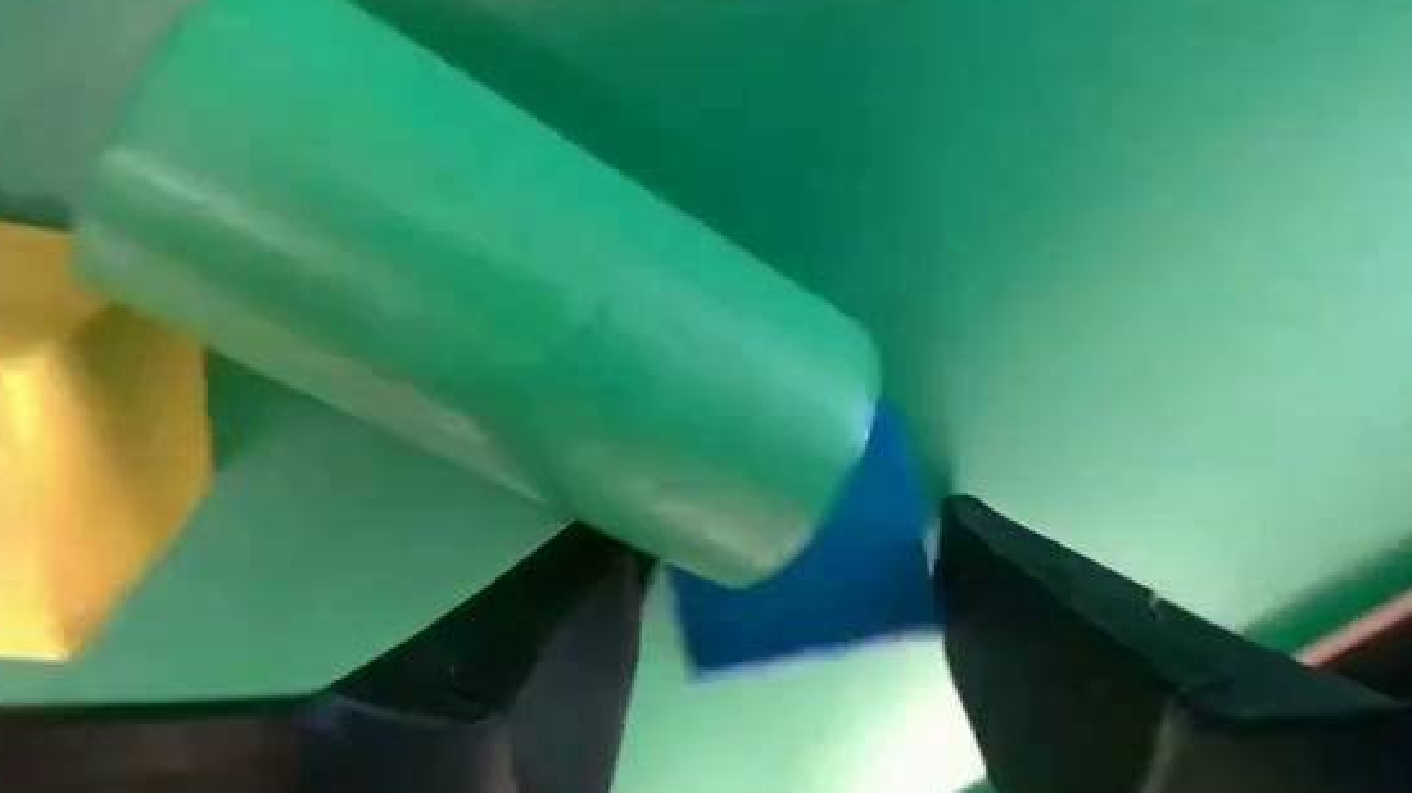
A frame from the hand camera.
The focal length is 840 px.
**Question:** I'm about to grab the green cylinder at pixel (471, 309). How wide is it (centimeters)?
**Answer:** 3.0 centimeters

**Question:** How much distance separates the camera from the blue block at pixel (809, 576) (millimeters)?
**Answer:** 96 millimeters

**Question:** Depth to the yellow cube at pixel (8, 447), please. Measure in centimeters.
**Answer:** 6.4 centimeters

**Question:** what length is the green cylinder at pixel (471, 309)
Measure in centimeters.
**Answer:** 6.2 centimeters

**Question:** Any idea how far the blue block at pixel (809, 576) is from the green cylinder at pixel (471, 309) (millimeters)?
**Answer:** 51 millimeters

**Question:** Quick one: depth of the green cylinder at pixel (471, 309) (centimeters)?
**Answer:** 6.5 centimeters

